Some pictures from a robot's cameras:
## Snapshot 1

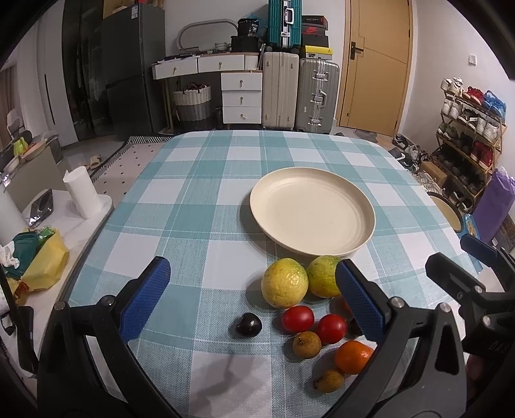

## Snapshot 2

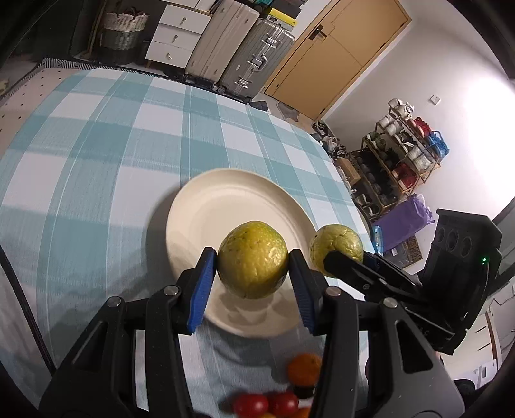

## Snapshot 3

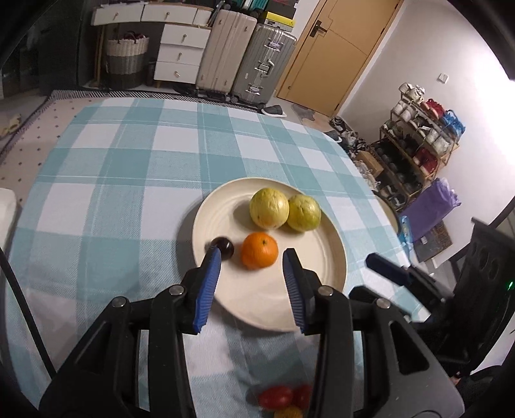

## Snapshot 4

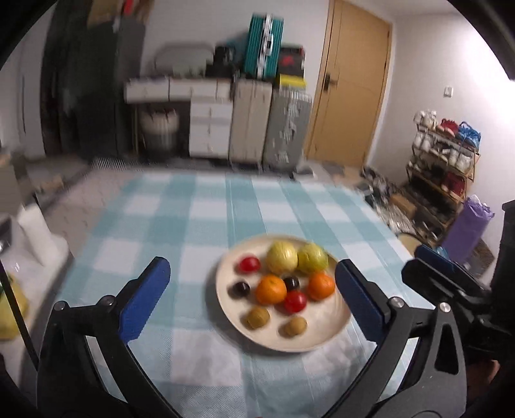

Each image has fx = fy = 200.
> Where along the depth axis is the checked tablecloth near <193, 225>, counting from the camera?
44.4 cm
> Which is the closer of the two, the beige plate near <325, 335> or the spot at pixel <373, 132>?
the beige plate near <325, 335>
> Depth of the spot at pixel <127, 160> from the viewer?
198.7 cm
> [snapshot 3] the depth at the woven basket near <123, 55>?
114.1 cm
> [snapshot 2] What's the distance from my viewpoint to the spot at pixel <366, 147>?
207.1 cm
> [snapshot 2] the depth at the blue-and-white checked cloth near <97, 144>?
22.3 cm
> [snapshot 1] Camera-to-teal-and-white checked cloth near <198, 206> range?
38.9 cm
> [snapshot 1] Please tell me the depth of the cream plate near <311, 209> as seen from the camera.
38.1 cm
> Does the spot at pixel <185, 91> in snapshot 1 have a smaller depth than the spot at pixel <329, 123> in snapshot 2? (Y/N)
Y
